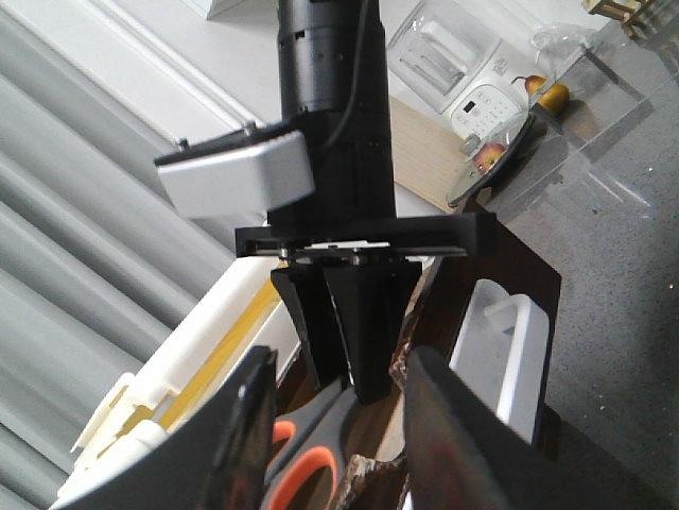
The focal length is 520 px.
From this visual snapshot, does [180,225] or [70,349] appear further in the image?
[180,225]

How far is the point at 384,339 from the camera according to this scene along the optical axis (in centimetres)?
25.8

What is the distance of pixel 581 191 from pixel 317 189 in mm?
555

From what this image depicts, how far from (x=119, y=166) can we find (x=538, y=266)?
0.835 m

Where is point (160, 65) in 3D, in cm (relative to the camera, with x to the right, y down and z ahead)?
(-36.4, -34.1, 106.8)

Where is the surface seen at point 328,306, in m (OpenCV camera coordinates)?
(-0.006, 0.039, 0.276)

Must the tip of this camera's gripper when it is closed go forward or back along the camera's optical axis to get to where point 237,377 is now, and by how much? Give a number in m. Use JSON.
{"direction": "back", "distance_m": 0.021}

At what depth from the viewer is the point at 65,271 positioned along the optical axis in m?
0.798

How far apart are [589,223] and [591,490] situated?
60.5cm

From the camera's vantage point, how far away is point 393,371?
0.225 meters

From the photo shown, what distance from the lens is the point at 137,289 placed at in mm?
867

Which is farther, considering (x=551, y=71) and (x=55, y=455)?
(x=551, y=71)

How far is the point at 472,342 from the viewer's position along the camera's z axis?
244 mm

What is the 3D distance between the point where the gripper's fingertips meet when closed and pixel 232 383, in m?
0.030

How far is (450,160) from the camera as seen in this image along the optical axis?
1225 mm

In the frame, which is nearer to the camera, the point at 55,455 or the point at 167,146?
the point at 55,455

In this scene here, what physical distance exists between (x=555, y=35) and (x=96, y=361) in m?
1.167

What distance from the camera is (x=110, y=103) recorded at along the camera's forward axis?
1.010m

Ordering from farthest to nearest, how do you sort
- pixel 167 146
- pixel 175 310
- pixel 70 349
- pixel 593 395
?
pixel 167 146, pixel 175 310, pixel 70 349, pixel 593 395

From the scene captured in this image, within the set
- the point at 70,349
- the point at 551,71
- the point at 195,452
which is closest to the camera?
the point at 195,452

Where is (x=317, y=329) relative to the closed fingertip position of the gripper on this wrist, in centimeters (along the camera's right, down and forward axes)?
(-1.1, 1.7, 15.5)

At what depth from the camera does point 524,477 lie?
0.218 feet

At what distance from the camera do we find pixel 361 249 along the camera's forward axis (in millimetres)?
239

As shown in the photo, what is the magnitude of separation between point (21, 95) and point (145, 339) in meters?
0.497

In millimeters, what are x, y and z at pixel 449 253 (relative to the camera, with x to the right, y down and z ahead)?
(46, 8, 221)

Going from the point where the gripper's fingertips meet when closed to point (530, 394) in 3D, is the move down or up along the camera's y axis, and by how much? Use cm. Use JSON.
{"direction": "down", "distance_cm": 2.9}

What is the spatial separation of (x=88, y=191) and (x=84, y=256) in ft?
0.442
